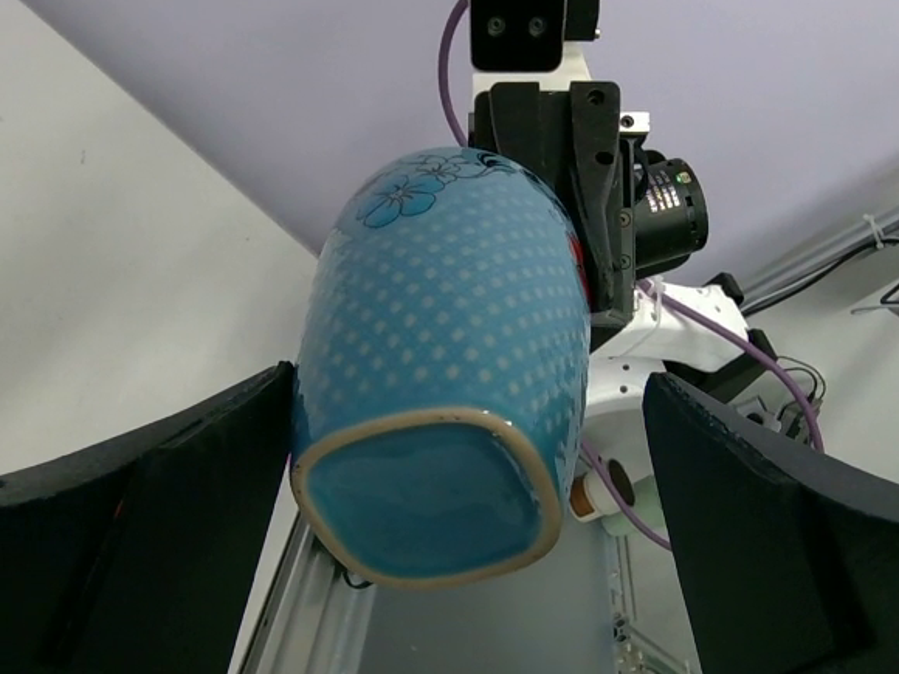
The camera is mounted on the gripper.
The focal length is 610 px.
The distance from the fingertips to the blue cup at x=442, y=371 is four centimetres.
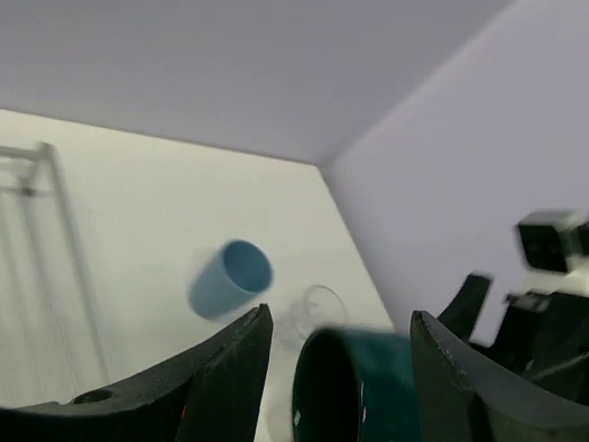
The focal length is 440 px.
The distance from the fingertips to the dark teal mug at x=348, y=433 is thirteen centimetres.
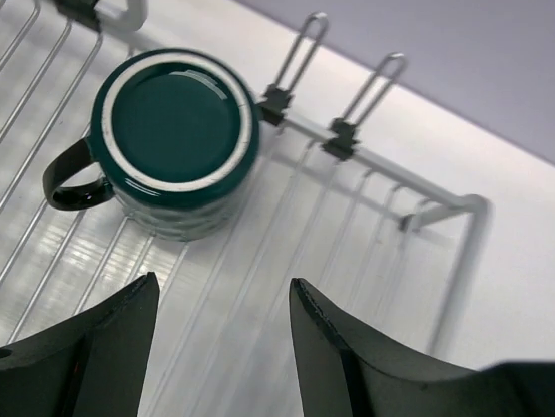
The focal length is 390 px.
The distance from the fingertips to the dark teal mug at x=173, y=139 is seven centimetres.
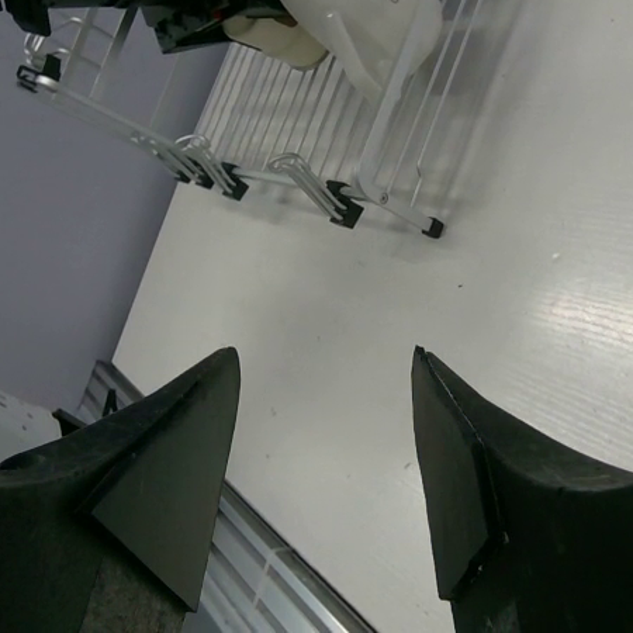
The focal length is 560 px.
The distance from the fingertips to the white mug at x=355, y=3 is thirty-two centimetres.
